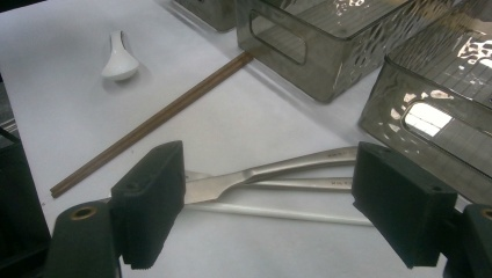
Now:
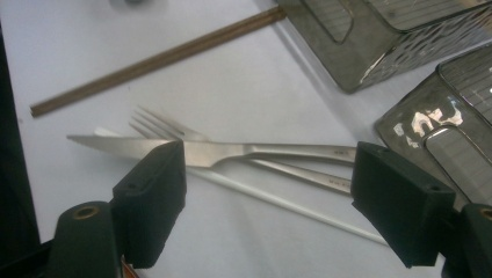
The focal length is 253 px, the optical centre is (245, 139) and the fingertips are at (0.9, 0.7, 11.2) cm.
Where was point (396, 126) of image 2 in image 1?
[377, 119]
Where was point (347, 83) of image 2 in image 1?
[322, 95]
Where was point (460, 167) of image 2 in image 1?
[450, 138]
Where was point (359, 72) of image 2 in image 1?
[328, 83]
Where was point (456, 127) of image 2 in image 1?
[424, 101]
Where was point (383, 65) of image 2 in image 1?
[346, 71]
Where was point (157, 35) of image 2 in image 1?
[147, 102]
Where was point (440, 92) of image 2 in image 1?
[401, 78]
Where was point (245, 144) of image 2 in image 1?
[244, 170]
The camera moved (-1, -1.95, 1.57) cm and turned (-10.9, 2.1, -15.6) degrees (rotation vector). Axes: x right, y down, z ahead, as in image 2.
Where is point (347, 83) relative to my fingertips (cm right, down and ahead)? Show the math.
In image 1: (322, 95)
Lens distortion: small
With the camera's turn undone = (322, 95) rotated by (10.9, -2.1, 15.6) degrees = (331, 67)
Shift in x = 331 - 347 = -16 px
Pixels from centre = 331 - 245 = 86 px
Depth = (focal length * move right - pixels from centre * move ahead) / shift = (253 * (-1) - 86 * 1.57) / (-16) = (-253 - 135.02) / (-16) = -388.02 / (-16) = 24.3 cm
Right of the camera = (x - centre x) * depth / focal length = (347 - 245) * 24.3 / 253 = 9.8 cm
Down from the camera = (y - centre y) * depth / focal length = (83 - 139) * 24.3 / 253 = -5.4 cm
From the fingertips = (right, down, depth) - fingertips = (9.8, -5.4, 24.3) - (0.9, 0.7, 11.2) = (8.9, -6.1, 13.1) cm
Between the fingers? no
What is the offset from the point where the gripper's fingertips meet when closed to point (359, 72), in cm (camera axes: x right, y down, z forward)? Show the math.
In image 1: (328, 83)
Lens distortion: small
With the camera's turn undone = (328, 83) rotated by (10.9, -2.1, 15.6) degrees = (341, 56)
Shift in x = 341 - 359 = -18 px
Pixels from centre = 341 - 245 = 96 px
Depth = (focal length * move right - pixels from centre * move ahead) / shift = (253 * (-1) - 96 * 1.57) / (-18) = (-253 - 150.72) / (-18) = -403.72 / (-18) = 22.4 cm
Right of the camera = (x - centre x) * depth / focal length = (359 - 245) * 22.4 / 253 = 10.1 cm
Down from the camera = (y - centre y) * depth / focal length = (72 - 139) * 22.4 / 253 = -5.9 cm
From the fingertips = (right, down, depth) - fingertips = (10.1, -5.9, 22.4) - (0.9, 0.7, 11.2) = (9.2, -6.6, 11.2) cm
Between the fingers? no
